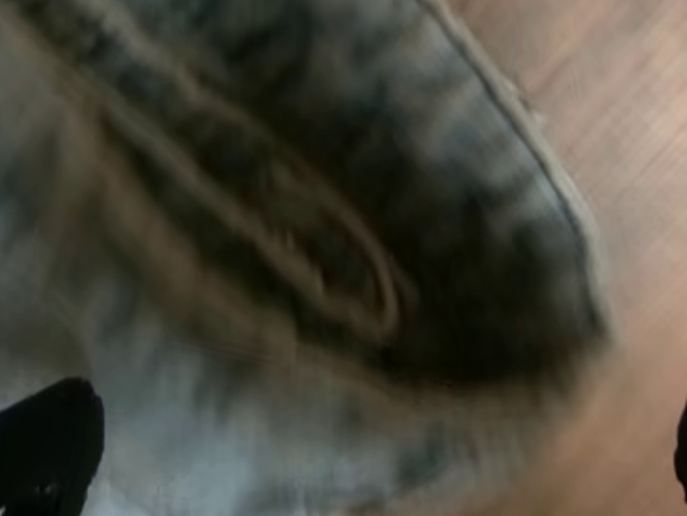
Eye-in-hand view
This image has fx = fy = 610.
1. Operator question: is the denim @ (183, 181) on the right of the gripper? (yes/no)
no
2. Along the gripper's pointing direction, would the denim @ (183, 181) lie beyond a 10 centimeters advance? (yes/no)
no
